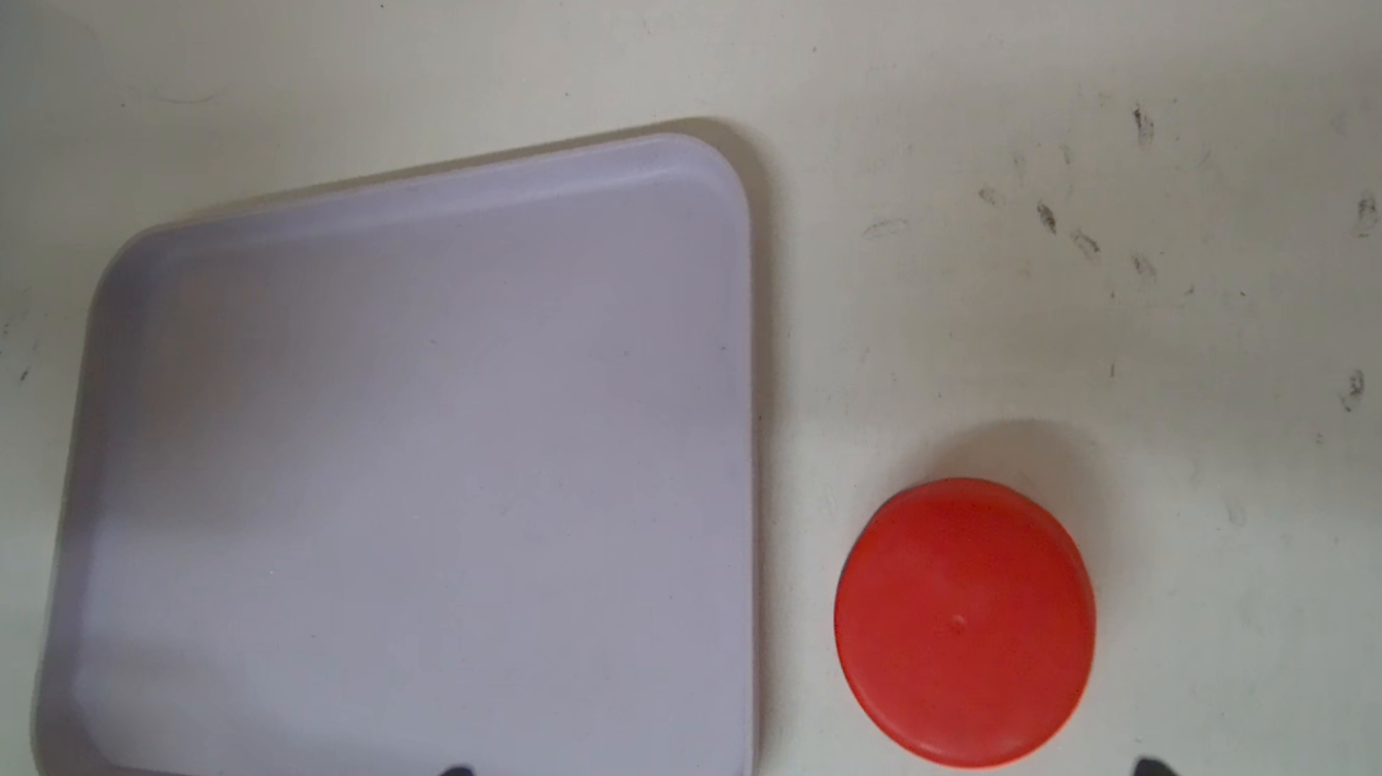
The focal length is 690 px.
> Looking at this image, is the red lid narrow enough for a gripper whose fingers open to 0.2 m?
Yes
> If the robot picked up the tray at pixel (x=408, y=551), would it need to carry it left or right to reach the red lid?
Right
